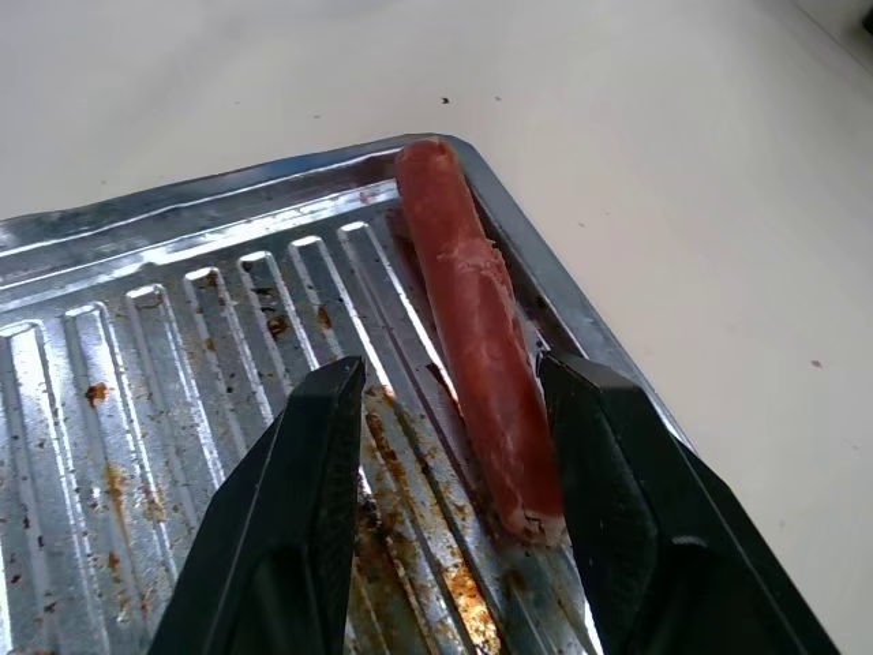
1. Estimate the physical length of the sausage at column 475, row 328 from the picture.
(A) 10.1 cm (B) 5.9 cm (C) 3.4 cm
(A)
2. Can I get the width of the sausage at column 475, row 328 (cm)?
1.7 cm
